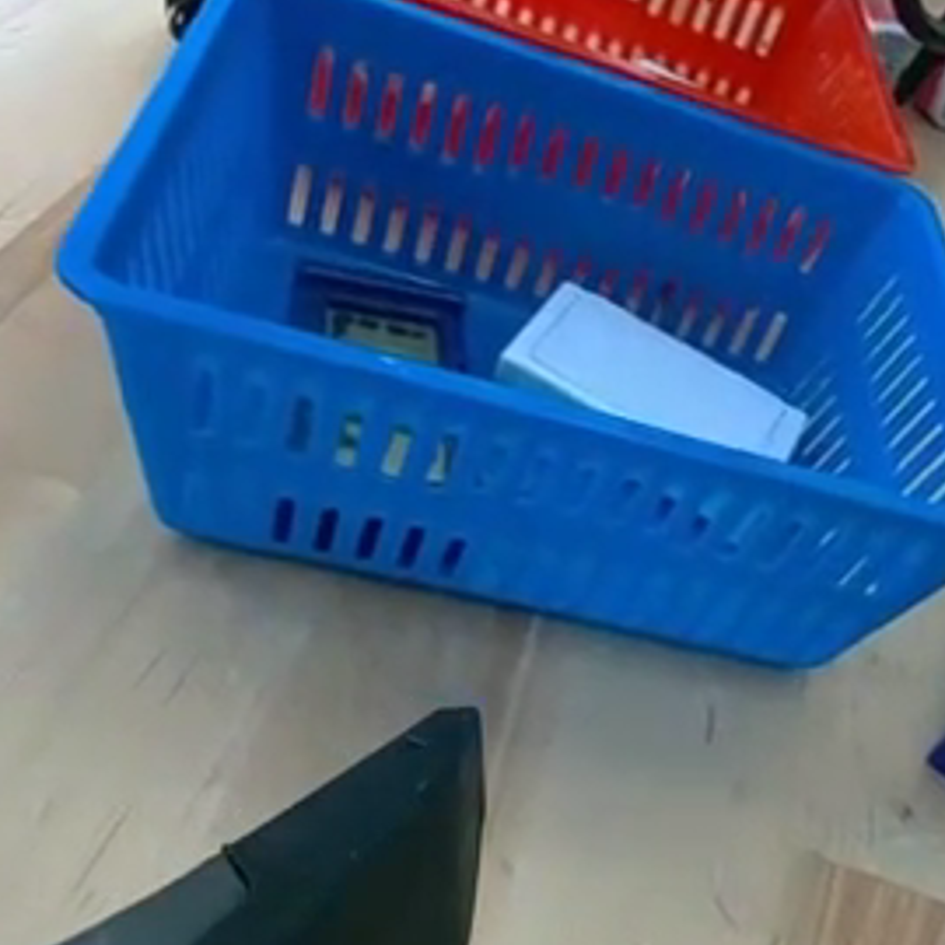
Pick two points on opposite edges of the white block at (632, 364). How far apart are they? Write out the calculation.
Real size ~ 6.3 cm
Edge pixels: (523, 328), (805, 422)
Size in pixels = sqrt((805 - 523)**2 + (422 - 328)**2) = 297 px
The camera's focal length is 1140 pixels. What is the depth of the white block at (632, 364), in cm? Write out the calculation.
Distance from the camera = focal length * real size / size in pixels = 1140 * 6.3 / 297 = 24.2 cm
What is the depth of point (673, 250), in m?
0.26
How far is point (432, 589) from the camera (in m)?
0.20
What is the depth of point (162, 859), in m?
0.16
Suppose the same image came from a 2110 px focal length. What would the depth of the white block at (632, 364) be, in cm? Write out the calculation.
Distance from the camera = focal length * real size / size in pixels = 2110 * 6.3 / 297 = 44.8 cm
